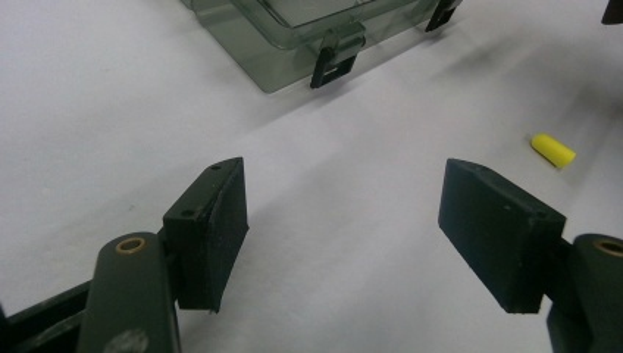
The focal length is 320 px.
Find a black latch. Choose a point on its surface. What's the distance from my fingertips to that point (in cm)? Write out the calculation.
Where the fingertips would meet: at (339, 182), depth: about 11.2 cm
Black latch: at (343, 44), depth: about 14.9 cm
Forward = object depth - fingertip depth = 14.9 - 11.2 = 3.7 cm
Right of the fingertips: about 0.5 cm
Down from the fingertips: about -6.4 cm
Distance = sqrt(forward^2 + right^2 + down^2) = sqrt(3.7^2 + 0.5^2 + (-6.4)^2) = 7.4 cm
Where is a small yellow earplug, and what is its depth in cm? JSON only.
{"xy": [548, 146], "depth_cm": 20.2}
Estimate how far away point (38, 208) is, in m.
0.108
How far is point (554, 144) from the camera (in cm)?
20.1
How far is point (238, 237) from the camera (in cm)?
9.5
